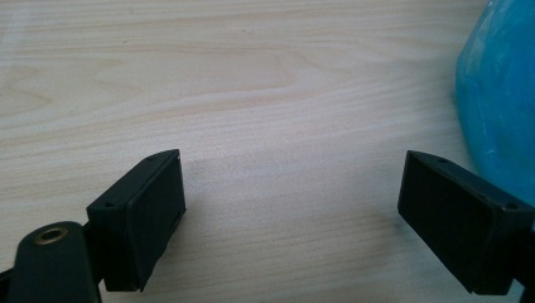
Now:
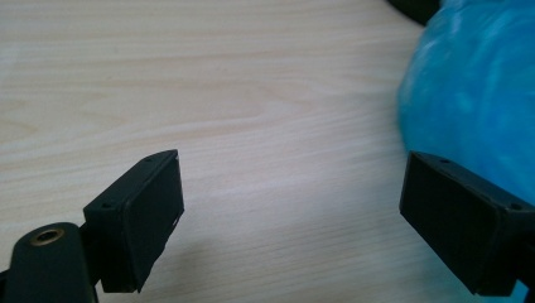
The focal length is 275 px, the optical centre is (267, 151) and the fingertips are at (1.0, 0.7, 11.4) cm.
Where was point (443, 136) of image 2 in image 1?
[516, 115]
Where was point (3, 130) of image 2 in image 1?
[17, 101]
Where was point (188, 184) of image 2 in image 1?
[211, 164]
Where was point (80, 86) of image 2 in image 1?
[94, 52]
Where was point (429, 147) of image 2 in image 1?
[496, 125]
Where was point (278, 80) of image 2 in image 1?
[312, 44]
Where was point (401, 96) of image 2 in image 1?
[463, 64]
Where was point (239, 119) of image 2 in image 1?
[267, 90]
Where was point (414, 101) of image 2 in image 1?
[482, 69]
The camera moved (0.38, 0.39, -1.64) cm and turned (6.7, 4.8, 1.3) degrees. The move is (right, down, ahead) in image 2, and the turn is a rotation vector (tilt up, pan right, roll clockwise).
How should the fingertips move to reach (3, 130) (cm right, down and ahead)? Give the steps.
Match in image 1: (17, 101)
Lens distortion: small
Without the rotation = (17, 101) rotated by (-6.7, -4.8, -1.3) degrees = (-25, 137)
Parallax in x = -25 − 3 = -28 px
Pixels from centre = -25 − 267 = -292 px
Depth = (focal length × move right − pixels from centre × move ahead) ÷ parallax = (275 × 0.38 − (-292) × (-1.64)) ÷ (-28) = (104.5 − 478.88) ÷ (-28) = -374.38 ÷ (-28) = 13.4 cm
Right of the camera = (x − centre x) × depth ÷ focal length = (3 − 267) × 13.4 ÷ 275 = -12.9 cm
Down from the camera = (y − centre y) × depth ÷ focal length = (130 − 151) × 13.4 ÷ 275 = -1.0 cm
Offset = (right, down, depth) − fingertips = (-12.9, -1.0, 13.4) − (1.0, 0.7, 11.4) = (-13.9, -1.7, 2.0) cm
Would closing now pinch that exact spot? no
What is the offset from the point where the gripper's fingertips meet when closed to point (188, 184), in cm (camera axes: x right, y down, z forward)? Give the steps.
Match in image 1: (211, 164)
Lens distortion: small
Without the rotation = (211, 164) rotated by (-6.7, -4.8, -1.3) degrees = (186, 199)
Parallax in y = 199 − 184 = 15 px
Pixels from centre = 199 − 151 = 48 px
Depth = (focal length × move down − pixels from centre × move ahead) ÷ parallax = (275 × 0.39 − 48 × (-1.64)) ÷ 15 = (107.25 − (-78.72)) ÷ 15 = 185.97 ÷ 15 = 12.4 cm
Right of the camera = (x − centre x) × depth ÷ focal length = (188 − 267) × 12.4 ÷ 275 = -3.6 cm
Down from the camera = (y − centre y) × depth ÷ focal length = (184 − 151) × 12.4 ÷ 275 = 1.5 cm
Offset = (right, down, depth) − fingertips = (-3.6, 1.5, 12.4) − (1.0, 0.7, 11.4) = (-4.6, 0.8, 1.0) cm
Would closing now pinch that exact spot? maybe
